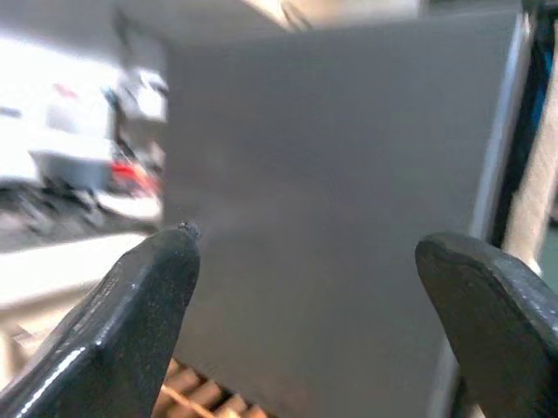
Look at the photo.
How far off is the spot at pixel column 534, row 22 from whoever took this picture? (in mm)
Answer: 257 mm.
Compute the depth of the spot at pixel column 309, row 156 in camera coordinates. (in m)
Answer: Its depth is about 0.347 m.
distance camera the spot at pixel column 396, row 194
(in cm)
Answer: The camera is 31.1 cm from the spot at pixel column 396, row 194.
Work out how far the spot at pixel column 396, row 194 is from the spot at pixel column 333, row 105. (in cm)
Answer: I'd say 10.0 cm.
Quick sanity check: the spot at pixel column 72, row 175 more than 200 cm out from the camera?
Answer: No
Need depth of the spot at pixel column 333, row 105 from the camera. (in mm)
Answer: I'd estimate 329 mm.
